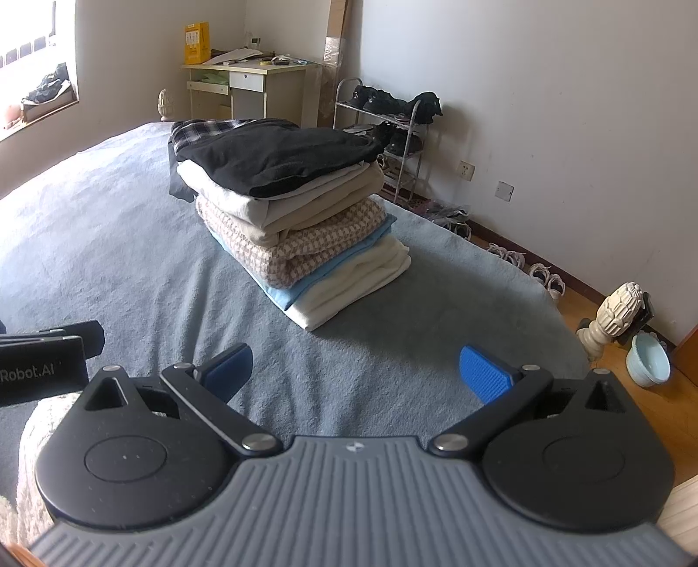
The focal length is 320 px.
**Question:** How much distance separates the camera from point (x=416, y=226)? A rough figure will do.
**Answer:** 59 cm.

**Question:** How much distance separates the camera from point (x=295, y=385)? A rough figure will do.
**Answer:** 32 cm.

**Question:** How much distance separates the camera from point (x=188, y=354)? A rough figure will do.
**Answer:** 35 cm.

**Question:** How much distance separates the camera from point (x=243, y=133)? A rough figure will do.
**Answer:** 43 cm.

**Question:** How much distance separates the camera from point (x=505, y=30)? A rough figure will do.
**Answer:** 99 cm.

**Question:** How much distance separates the camera from point (x=471, y=48)? A rough figure will do.
**Answer:** 112 cm.

**Question:** So how far away from us is point (x=213, y=513) in this picture? A rough figure will do.
**Answer:** 4 cm.

